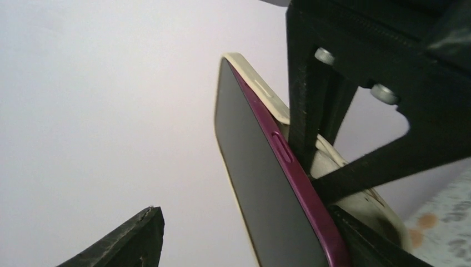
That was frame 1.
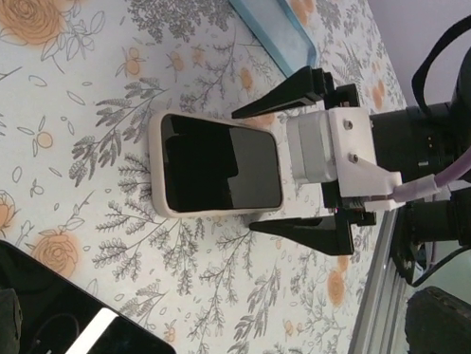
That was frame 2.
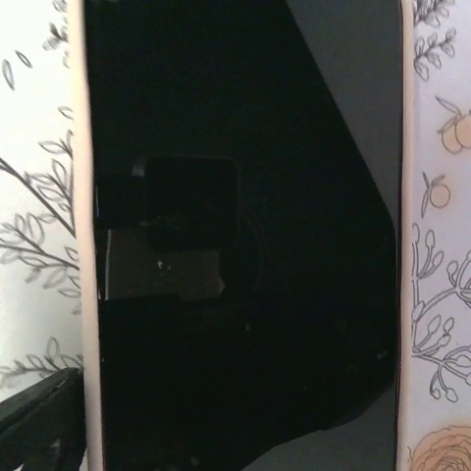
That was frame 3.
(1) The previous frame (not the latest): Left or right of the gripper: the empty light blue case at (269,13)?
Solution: Right.
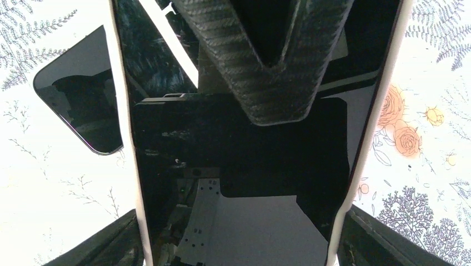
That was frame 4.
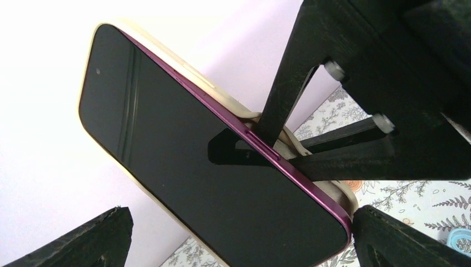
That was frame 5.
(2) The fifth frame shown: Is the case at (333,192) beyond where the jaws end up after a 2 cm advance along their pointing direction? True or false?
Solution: False.
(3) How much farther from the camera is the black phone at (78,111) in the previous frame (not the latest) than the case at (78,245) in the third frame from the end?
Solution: 6.3 cm.
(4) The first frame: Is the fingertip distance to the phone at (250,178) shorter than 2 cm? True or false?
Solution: False.
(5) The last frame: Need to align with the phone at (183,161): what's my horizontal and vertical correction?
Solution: 2.7 cm left and 1.1 cm up.
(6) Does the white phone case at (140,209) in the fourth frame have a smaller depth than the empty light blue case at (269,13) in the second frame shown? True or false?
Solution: True.
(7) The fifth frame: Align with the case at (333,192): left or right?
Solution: Right.
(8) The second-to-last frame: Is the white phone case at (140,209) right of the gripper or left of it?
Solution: Left.
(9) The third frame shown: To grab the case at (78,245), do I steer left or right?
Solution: Left.
